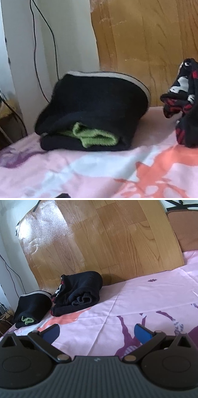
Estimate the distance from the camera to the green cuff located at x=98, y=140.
12.2 inches

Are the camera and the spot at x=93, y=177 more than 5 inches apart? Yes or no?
Yes

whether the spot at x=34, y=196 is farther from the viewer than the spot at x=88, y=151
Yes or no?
No

